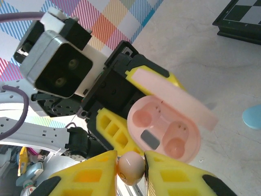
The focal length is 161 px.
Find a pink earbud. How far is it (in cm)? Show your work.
Position in the image: (131, 167)
Endpoints: (120, 157), (141, 178)
Size in the image = sqrt((141 - 120)**2 + (178 - 157)**2) = 30 px
Physical size ~ 1.5 cm
Distance from the camera = focal length * physical size / size in the image = 161 * 1.5 / 30 = 8.1 cm
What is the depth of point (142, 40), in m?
0.655
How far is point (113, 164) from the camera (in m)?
0.073
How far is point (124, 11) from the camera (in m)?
0.676
